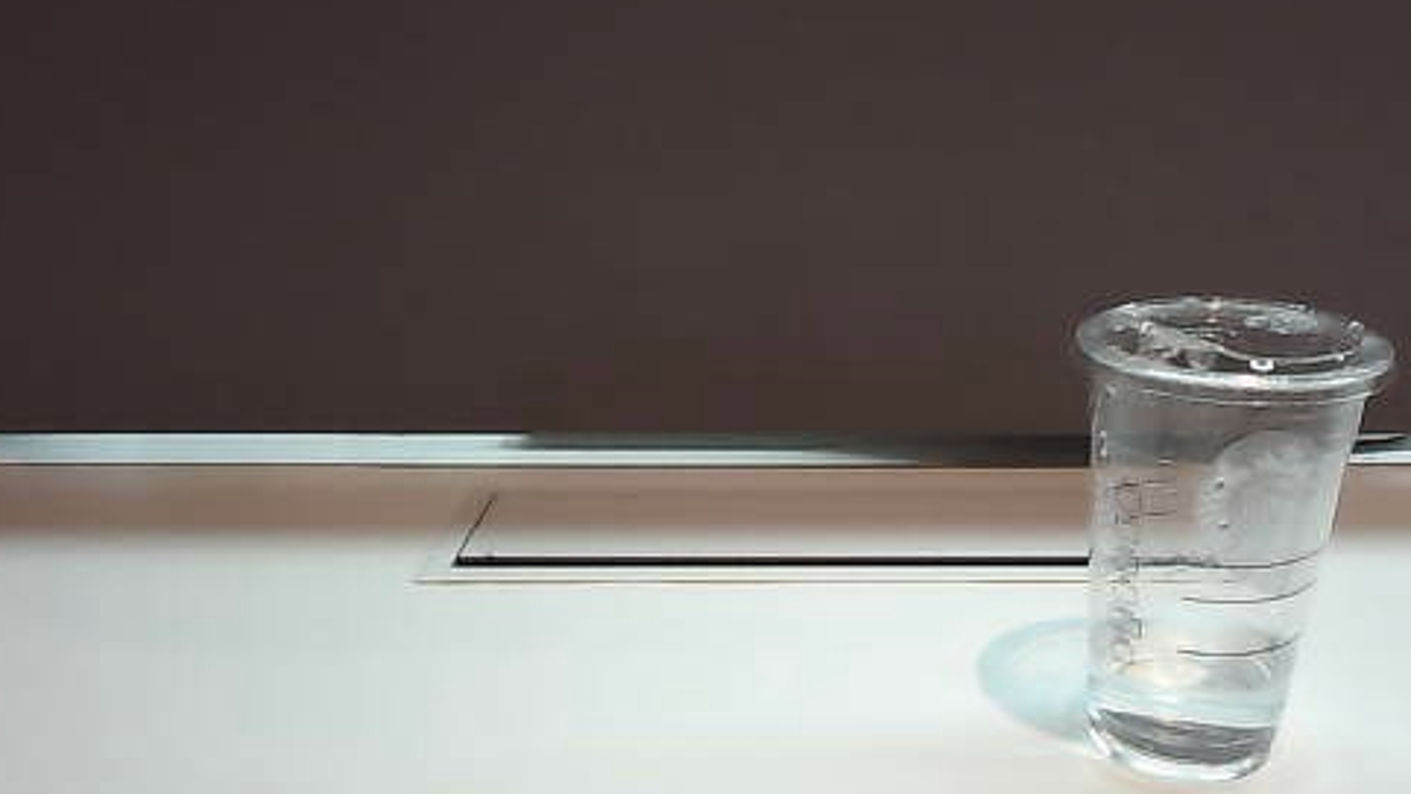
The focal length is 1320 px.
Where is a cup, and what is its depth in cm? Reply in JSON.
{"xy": [1228, 397], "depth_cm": 39.9}
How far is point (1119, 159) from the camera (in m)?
0.64
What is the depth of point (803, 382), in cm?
69.6
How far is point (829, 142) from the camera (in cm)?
63.4
